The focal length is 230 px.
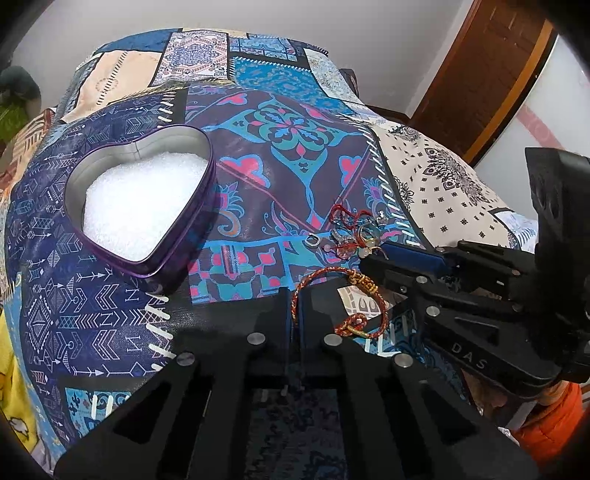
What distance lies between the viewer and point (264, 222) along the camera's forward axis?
0.487 ft

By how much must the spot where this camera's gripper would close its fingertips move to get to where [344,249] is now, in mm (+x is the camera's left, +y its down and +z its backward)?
(-35, -27, -29)

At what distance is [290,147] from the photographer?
172mm

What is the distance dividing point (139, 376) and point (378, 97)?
6.986ft

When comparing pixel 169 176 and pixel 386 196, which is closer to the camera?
pixel 169 176

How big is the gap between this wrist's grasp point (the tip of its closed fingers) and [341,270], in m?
0.036

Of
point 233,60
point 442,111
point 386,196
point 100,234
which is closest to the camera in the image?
point 100,234

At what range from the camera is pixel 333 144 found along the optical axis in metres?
0.191

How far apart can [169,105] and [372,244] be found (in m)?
0.217

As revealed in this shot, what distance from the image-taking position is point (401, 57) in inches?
47.96

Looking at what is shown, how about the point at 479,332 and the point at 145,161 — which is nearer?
the point at 479,332

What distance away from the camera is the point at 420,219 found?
20.2cm

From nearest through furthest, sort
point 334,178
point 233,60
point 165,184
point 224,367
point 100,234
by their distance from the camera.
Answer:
point 224,367, point 100,234, point 165,184, point 334,178, point 233,60

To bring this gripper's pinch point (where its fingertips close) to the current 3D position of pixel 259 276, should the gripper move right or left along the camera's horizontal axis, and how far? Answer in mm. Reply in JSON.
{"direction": "left", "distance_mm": 21}

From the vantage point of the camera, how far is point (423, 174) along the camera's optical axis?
234 millimetres

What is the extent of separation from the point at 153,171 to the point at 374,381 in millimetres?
149

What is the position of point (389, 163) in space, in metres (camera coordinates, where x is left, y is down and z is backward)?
(-0.102, -0.081, -0.222)

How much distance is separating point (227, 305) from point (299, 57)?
2.205ft

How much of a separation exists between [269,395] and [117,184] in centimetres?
14.2

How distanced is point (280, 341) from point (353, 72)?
1.661 metres

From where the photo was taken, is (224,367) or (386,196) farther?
(386,196)

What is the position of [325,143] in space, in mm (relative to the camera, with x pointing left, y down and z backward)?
(-26, -84, -188)

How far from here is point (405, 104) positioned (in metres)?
1.709

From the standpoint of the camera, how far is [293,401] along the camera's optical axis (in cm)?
8.9

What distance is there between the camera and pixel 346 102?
1.549ft

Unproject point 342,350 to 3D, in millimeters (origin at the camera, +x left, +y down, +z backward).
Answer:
(-16, 40, -72)

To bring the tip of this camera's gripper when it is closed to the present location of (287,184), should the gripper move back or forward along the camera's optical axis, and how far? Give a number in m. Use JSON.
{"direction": "forward", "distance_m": 0.034}
